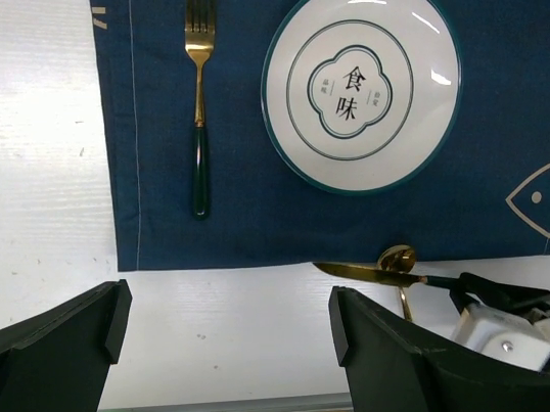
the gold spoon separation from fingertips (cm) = 30.2
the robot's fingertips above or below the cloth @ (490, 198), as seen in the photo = below
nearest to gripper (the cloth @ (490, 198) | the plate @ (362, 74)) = plate
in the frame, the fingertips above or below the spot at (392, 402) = above
